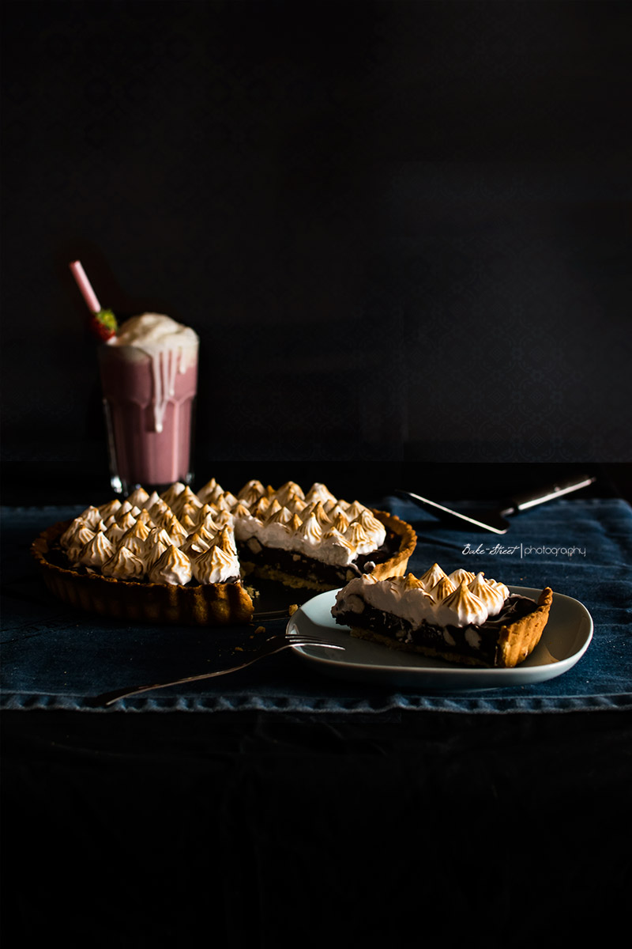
Query: Report the depth value at the rocky road tart located at 214,550. Round it.
Result: 77 centimetres
Query: What's the depth of the white oval plate located at 441,672 in this frame? Round it.
Result: 65 centimetres
Query: Report the point-to-point distance between the silver fork located at 252,658 and the rocky road tart located at 214,550. Round it.
Result: 11 centimetres
Query: Please verify whether the lens is less than 200 centimetres from the silver fork located at 252,658.
Result: yes
Query: Measure how far the white oval plate located at 441,672 and the tall milkshake glass located at 150,402 are from each other. Round it.
Result: 49 centimetres
Query: Please report the distance between the lens and the tall milkshake glass located at 150,402. Round it.
Result: 106 centimetres
Query: Is the spot at pixel 367,445 or the golden tart crust located at 188,594 the nearer one?
Result: the golden tart crust located at 188,594
Query: What's the distance to the spot at pixel 265,103 from the camera position? Round it.
Result: 94 centimetres
